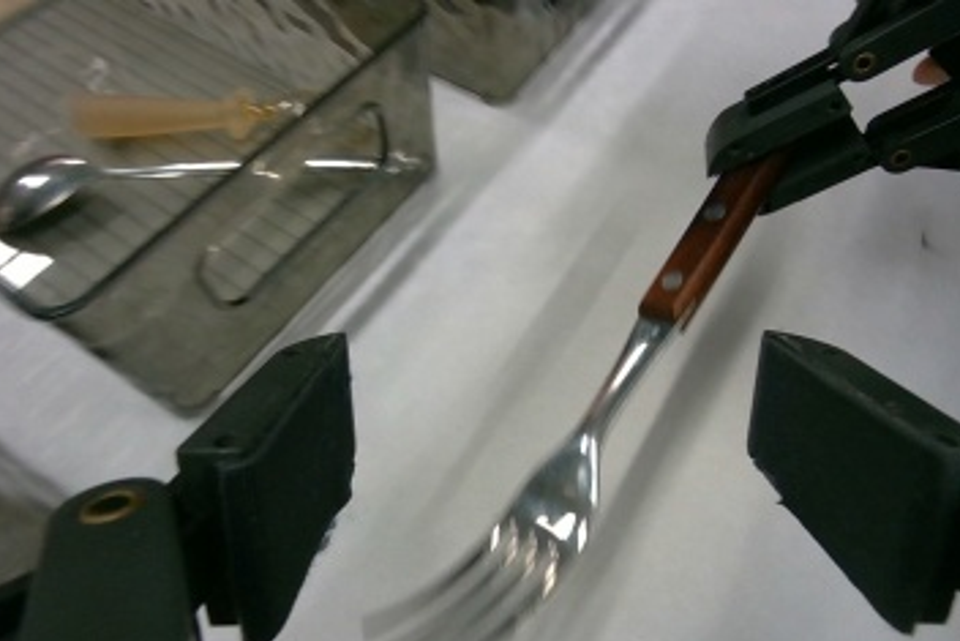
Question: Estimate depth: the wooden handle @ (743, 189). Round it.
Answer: It's 17 centimetres away.

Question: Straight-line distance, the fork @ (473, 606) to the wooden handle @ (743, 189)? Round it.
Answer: 15 centimetres

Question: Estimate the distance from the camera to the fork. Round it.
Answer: The fork sits about 18 centimetres away.

